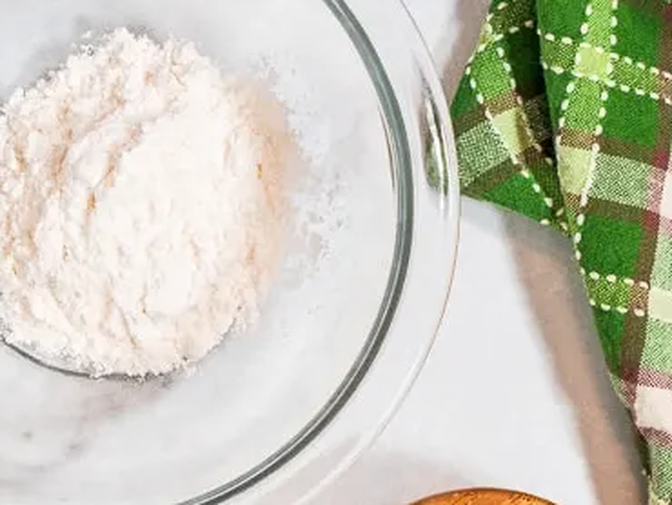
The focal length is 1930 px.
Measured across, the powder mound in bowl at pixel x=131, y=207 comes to 3.9 inches.
